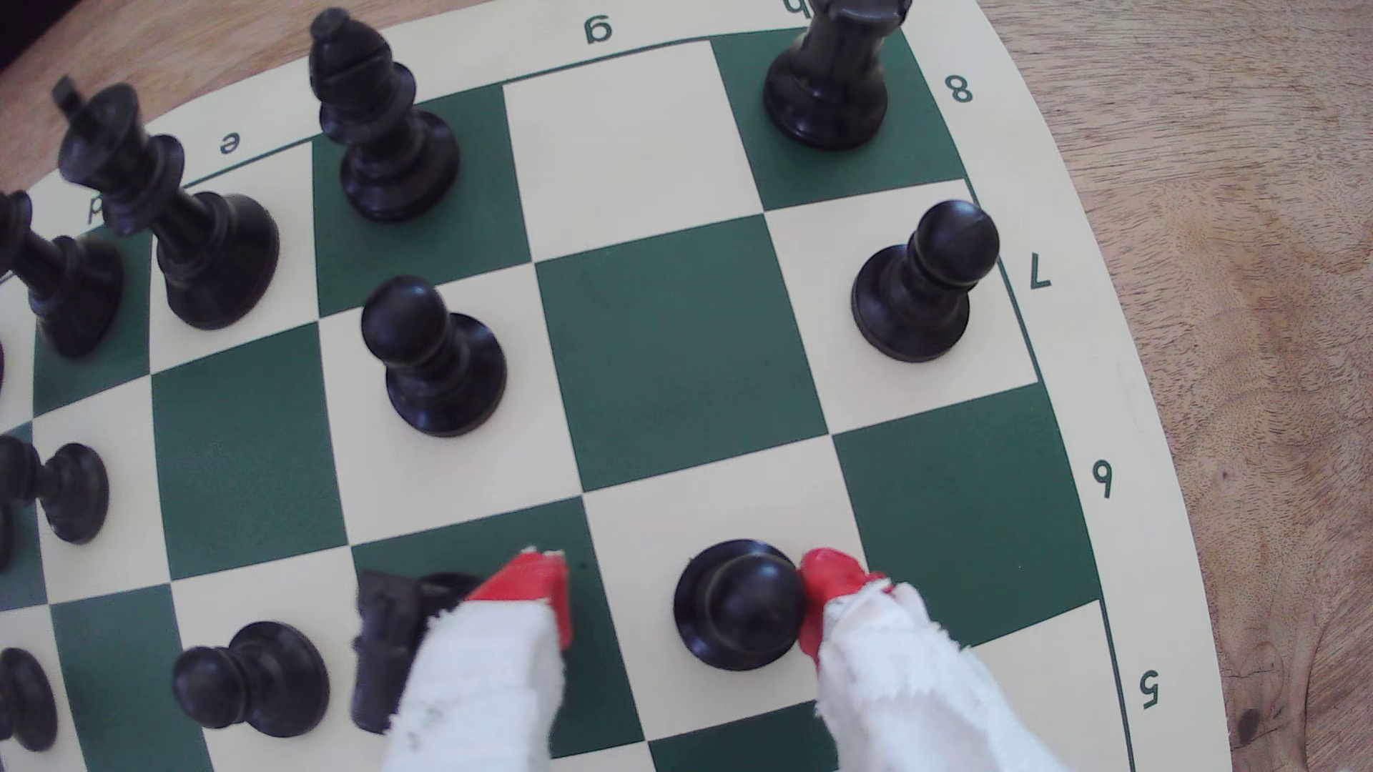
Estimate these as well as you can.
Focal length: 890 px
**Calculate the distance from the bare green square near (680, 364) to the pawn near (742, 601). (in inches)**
1.7 in.

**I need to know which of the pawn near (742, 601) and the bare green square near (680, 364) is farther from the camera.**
The bare green square.

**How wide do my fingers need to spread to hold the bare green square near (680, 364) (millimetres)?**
37 mm.

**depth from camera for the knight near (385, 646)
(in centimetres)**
9.7 cm.

